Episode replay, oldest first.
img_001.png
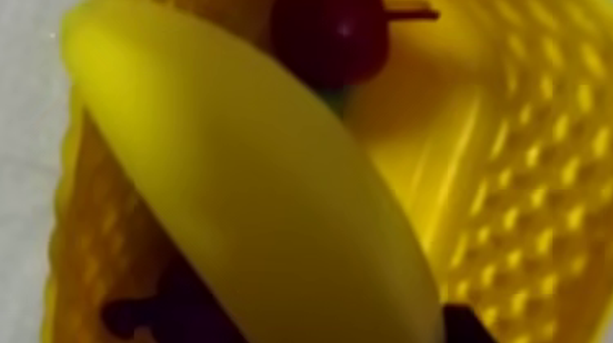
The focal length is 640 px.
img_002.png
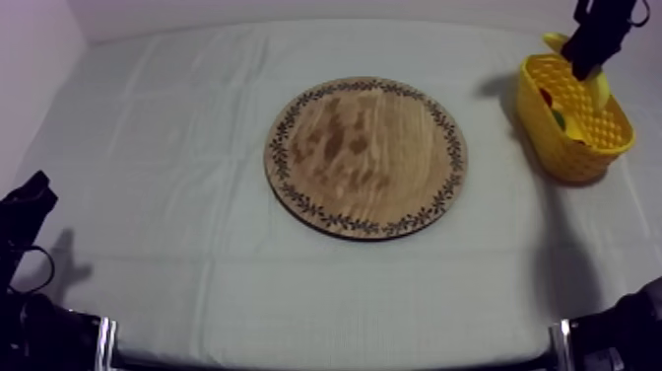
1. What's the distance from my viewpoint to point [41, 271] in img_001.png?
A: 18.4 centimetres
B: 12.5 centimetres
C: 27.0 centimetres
C
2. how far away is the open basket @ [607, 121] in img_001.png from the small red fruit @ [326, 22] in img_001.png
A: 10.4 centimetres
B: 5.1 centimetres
A
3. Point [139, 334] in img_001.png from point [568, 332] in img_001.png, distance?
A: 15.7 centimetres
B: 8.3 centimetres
A
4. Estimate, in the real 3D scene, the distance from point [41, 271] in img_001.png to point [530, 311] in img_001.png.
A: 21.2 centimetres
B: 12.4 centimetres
A
